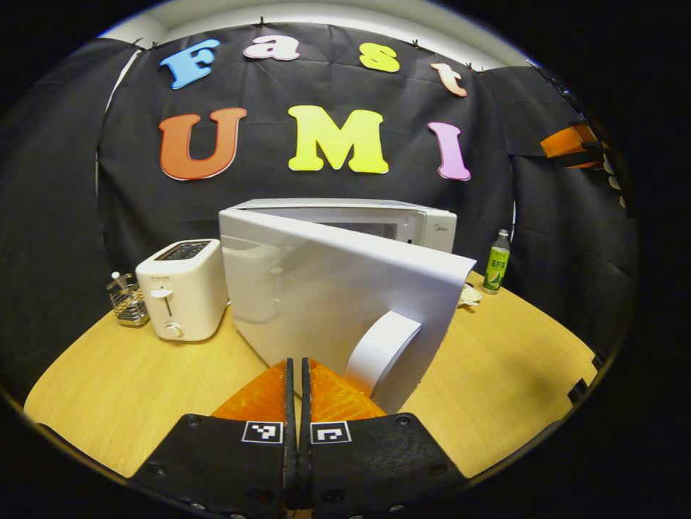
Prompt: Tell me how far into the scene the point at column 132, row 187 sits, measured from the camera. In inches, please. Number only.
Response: 18.1

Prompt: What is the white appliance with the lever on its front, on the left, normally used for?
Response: It is a toaster, normally used for toasting slices of bread.

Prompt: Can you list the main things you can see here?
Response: I can see a microwave with its door open, a white toaster, a green bottle, a small dark wire-like holder, a wooden table, colourful letters on a black curtain, and the gripper's orange-and-black fingers.

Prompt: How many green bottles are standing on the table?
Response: There is one green bottle on the table.

